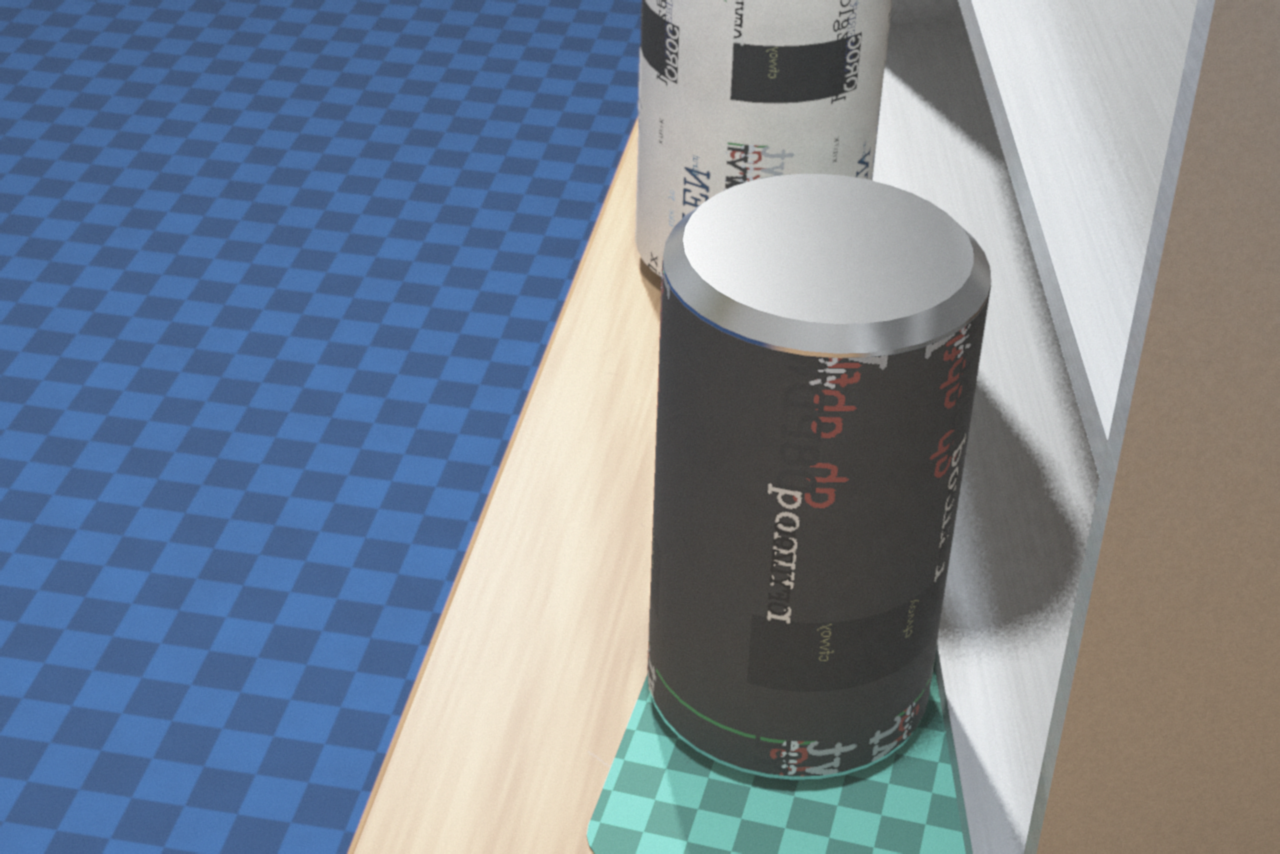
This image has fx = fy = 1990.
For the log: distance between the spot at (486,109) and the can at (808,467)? 2.15 m
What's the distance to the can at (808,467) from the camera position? It's about 0.39 m away.
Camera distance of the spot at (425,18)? About 2.70 m.
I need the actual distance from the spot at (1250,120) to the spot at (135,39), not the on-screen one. Estimated: 2.52 m.
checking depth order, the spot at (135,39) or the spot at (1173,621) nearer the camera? The spot at (1173,621) is the nearer one.
